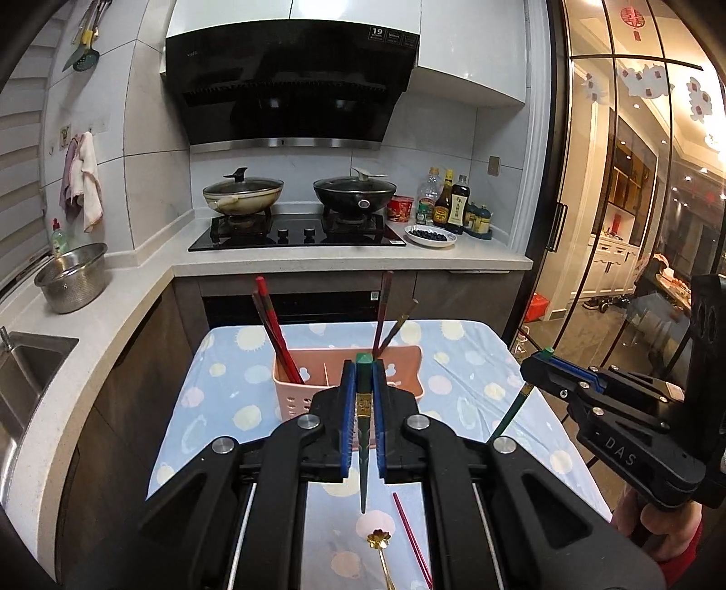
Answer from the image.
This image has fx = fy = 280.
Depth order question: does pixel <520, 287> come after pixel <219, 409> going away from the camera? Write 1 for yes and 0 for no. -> 1
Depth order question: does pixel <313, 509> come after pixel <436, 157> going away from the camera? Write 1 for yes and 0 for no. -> 0
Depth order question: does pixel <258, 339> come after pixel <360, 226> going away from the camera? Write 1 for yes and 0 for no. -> 0
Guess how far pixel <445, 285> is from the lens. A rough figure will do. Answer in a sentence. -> The camera is 0.96 m from pixel <445, 285>.
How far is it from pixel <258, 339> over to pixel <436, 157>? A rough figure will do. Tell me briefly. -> Somewhere around 1.24 m.
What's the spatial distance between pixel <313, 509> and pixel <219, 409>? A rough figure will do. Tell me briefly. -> Best guess: 0.22 m.
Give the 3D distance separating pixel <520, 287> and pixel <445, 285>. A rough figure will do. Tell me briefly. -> Estimated: 0.40 m.
